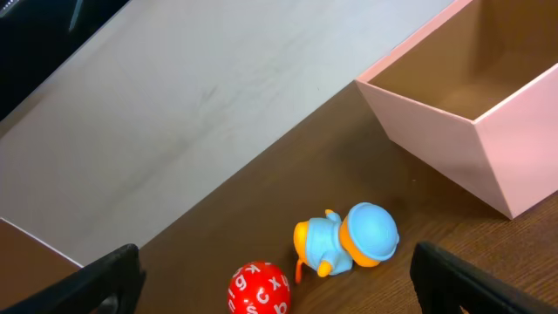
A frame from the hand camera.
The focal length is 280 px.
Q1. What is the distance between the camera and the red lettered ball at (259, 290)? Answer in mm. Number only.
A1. 263

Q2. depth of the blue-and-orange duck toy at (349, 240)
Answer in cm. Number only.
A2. 26.1

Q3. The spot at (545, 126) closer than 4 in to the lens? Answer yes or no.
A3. no

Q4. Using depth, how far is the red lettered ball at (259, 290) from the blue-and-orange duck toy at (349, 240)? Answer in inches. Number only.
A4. 3.8

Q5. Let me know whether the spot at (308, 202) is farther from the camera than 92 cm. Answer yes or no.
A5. no

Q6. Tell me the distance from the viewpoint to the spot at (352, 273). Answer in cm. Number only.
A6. 27.9

